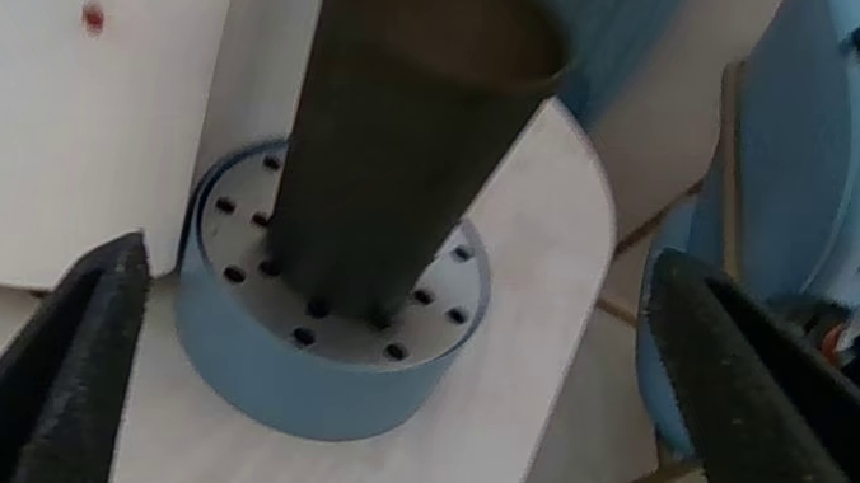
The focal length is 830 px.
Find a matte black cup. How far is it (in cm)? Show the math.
Location: (416, 140)
Endpoints: (298, 108), (504, 156)
Apparent span = √((504 - 298)² + (156 - 108)²) = 212 px
True span ≈ 6.5 cm
Depth = focal length · true span / apparent span = 830 · 6.5 / 212 = 25.4 cm
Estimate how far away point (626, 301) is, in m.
1.481
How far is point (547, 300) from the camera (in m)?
0.420
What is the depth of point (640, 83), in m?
1.231
